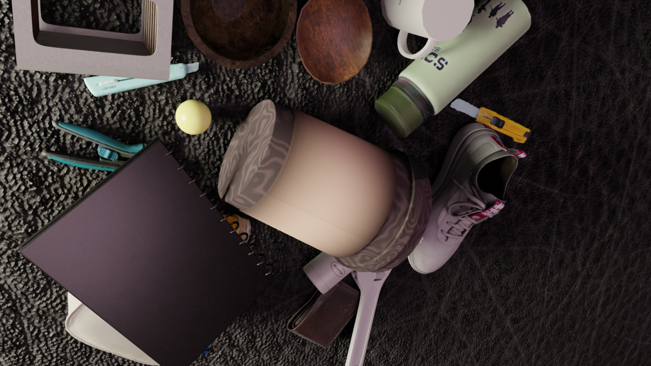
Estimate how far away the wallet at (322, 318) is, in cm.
78.8
